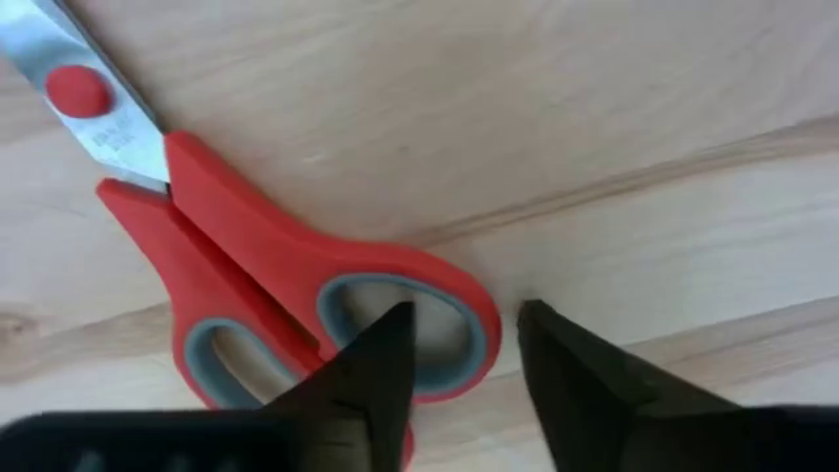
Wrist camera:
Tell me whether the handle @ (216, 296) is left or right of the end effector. Left
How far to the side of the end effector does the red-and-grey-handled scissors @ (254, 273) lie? Left by 47 millimeters
